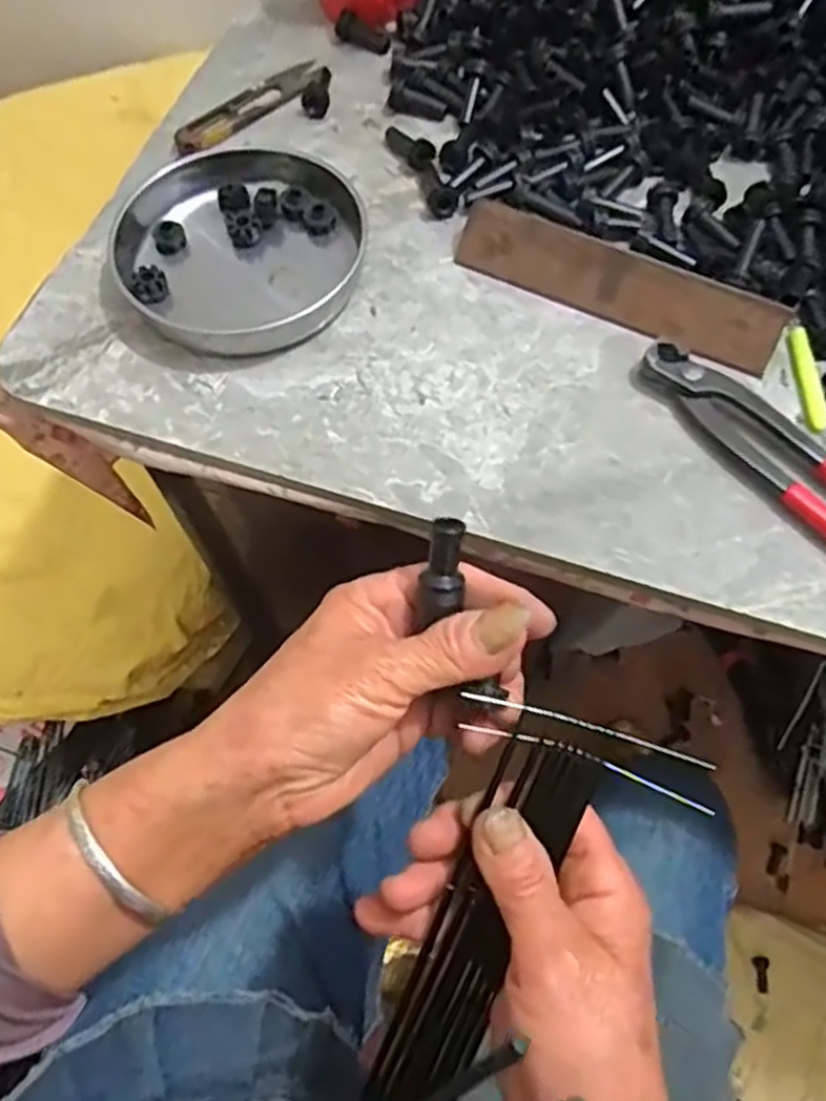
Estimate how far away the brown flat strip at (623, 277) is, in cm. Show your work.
Endpoints: (464, 229), (778, 344)
Physical size ≈ 18.2 cm
Apparent size = √((778 − 464)² + (344 − 229)²) = 334 px
Focal length ≈ 790 px
Depth = focal length × physical size ÷ apparent size = 790 × 18.2 ÷ 334 = 43.0 cm
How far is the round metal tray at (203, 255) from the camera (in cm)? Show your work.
Endpoints: (107, 252), (363, 252)
Physical size ≈ 14.7 cm
Apparent size = 363 − 107 = 256 px
Depth = focal length × physical size ÷ apparent size = 790 × 14.7 ÷ 256 = 45.4 cm
